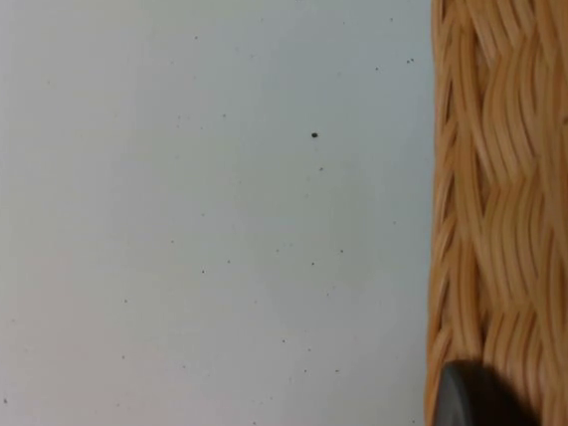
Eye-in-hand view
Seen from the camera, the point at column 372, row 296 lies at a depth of 237 mm.
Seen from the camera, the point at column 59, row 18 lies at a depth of 210 mm.
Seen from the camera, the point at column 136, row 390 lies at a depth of 203 mm.
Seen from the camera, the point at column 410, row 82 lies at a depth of 247 mm.
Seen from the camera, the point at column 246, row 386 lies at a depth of 220 mm.
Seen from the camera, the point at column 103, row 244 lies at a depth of 206 mm.
